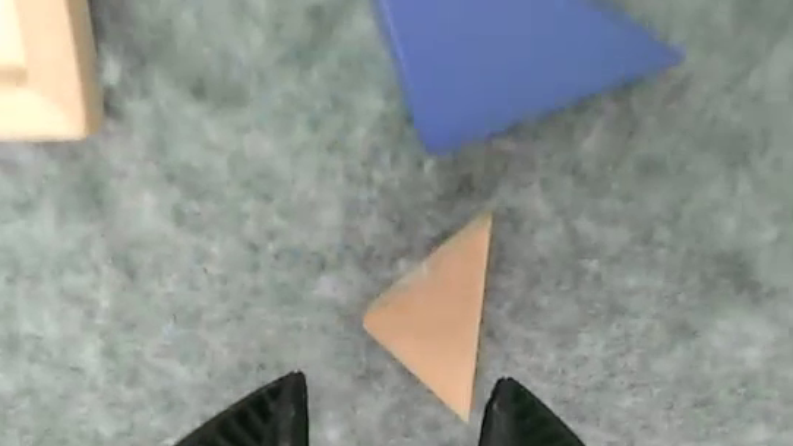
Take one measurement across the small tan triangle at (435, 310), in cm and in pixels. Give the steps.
True span ≈ 2.4 cm
Opposite edges: (372, 303), (481, 316)
Span in pixels = √((481 − 372)² + (316 − 303)²) = 110 px
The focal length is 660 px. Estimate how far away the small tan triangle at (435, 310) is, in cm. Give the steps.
Depth = focal length × true span ÷ span in pixels = 660 × 2.4 ÷ 110 = 14.4 cm
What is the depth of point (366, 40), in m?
0.122
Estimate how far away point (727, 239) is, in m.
0.135
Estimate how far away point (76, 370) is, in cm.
15.7
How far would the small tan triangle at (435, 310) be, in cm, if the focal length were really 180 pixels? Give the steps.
Depth = focal length × true span ÷ span in pixels = 180 × 2.4 ÷ 110 = 3.9 cm
